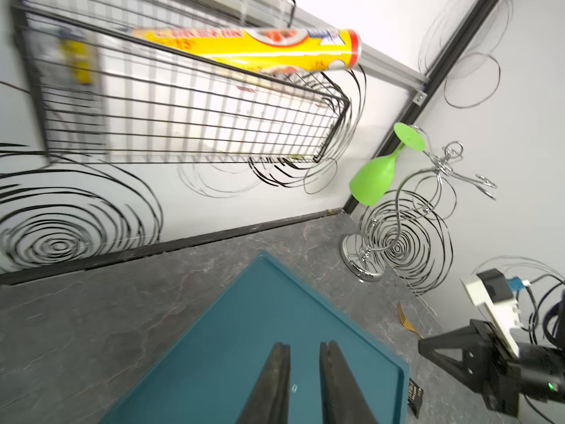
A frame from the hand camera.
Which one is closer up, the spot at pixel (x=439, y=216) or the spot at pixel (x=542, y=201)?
It looks like the spot at pixel (x=542, y=201) is nearer.
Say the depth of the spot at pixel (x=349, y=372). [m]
I'd say 0.070 metres.
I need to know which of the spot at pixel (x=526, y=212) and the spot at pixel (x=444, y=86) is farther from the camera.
The spot at pixel (x=444, y=86) is further.
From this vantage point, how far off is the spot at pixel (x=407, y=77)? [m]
It's about 0.565 metres away.
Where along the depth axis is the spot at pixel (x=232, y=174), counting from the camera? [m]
It's 0.524 metres away.
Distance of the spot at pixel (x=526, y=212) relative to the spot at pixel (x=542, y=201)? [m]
Straight line: 0.034 metres.
